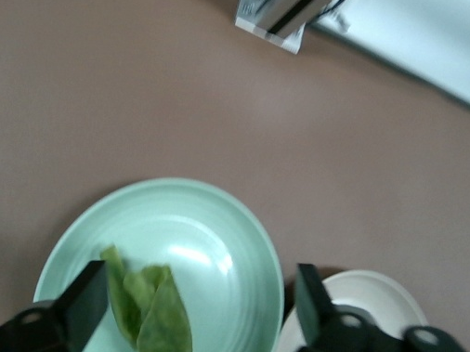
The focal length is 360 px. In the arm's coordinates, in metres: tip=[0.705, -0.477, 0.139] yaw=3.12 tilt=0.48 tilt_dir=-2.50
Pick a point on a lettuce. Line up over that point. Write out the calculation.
Lettuce: pixel (152, 316)
Going straight down, the gripper lands at: (153, 260)
Gap right in the picture ≈ -0.006 m
Gap up in the picture ≈ -0.031 m
Picture right, in the arm's axes = (cos(yaw), sin(yaw)) = (cos(3.12), sin(3.12)) = (-1.000, 0.022)
Picture up, in the arm's axes = (-sin(yaw), cos(yaw)) = (-0.022, -1.000)
Move = gap right × picture right + gap up × picture up = -0.006 × (-1.000, 0.022) + (-0.031) × (-0.022, -1.000) = (0.007, 0.031) m
New position = tip + move = (0.705, -0.477) + (0.007, 0.031) = (0.712, -0.446) m
Length of the move = √(0.007² + 0.031²) = 0.032 m
Already lined up (within 0.02 m)? 0.032 ≥ 0.02, so no
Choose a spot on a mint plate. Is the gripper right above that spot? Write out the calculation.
Mint plate: pixel (195, 228)
Going straight down, the gripper lands at: (153, 260)
Gap right in the picture ≈ 0.034 m
Gap up in the picture ≈ 0.022 m
Picture right, in the arm's axes = (cos(yaw), sin(yaw)) = (cos(3.12), sin(3.12)) = (-1.000, 0.022)
Picture up, in the arm's axes = (-sin(yaw), cos(yaw)) = (-0.022, -1.000)
Move = gap right × picture right + gap up × picture up = 0.034 × (-1.000, 0.022) + 0.022 × (-0.022, -1.000) = (-0.034, -0.021) m
New position = tip + move = (0.705, -0.477) + (-0.034, -0.021) = (0.671, -0.498) m
Length of the move = √((-0.034)² + (-0.021)²) = 0.040 m
Lined up (within 0.02 m)? 0.040 ≥ 0.02, so no
